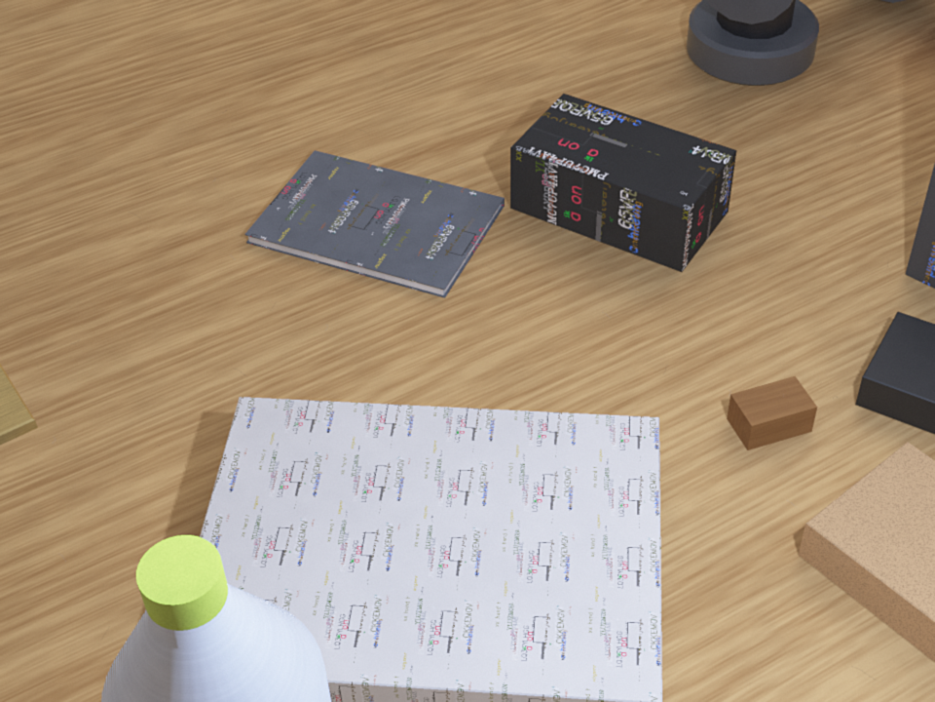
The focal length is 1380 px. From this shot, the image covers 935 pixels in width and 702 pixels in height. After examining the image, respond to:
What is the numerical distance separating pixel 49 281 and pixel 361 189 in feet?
0.84

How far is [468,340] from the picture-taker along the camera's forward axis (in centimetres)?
100.7

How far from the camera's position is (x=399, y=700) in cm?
75.4

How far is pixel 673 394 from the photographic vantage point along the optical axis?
96.4 centimetres

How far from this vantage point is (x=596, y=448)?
85.9 centimetres

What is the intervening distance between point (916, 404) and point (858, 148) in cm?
31.3

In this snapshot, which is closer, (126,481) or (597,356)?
(126,481)

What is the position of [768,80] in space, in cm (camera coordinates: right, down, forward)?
(26.6, -23.9, 121.7)

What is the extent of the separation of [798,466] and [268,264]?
0.43 metres

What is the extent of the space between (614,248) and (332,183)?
23.8 cm

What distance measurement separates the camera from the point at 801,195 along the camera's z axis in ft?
3.66

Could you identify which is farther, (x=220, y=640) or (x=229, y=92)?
(x=229, y=92)

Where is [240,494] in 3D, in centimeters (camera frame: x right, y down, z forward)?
(-13.9, 8.8, 84.0)

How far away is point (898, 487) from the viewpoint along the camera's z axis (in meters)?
0.86

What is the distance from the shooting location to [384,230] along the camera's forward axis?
42.65 inches

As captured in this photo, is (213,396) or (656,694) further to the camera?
(213,396)

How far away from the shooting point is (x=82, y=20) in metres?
1.33
